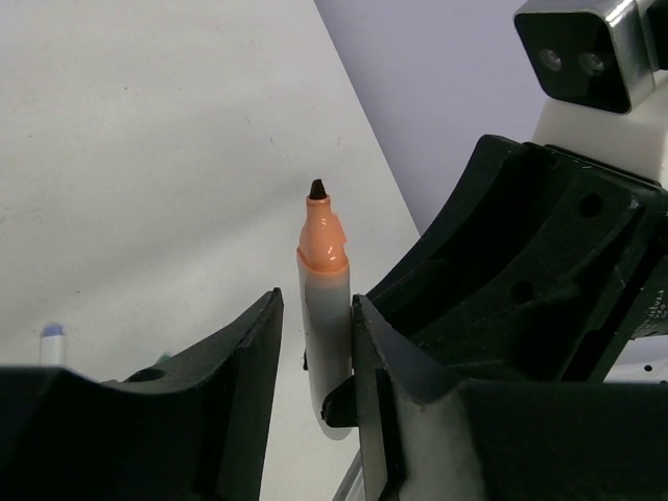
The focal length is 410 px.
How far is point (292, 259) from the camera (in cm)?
47.8
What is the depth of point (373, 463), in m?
0.082
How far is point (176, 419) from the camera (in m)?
0.054
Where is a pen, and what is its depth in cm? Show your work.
Pixel: (324, 265)
Edges: (303, 312), (349, 307)
Size in the image = √((349 − 303)² + (312 − 307)²) = 46 px
Actual size ≈ 1.5 cm
Depth = focal length × actual size ÷ size in the image = 410 × 1.5 ÷ 46 = 13.4 cm
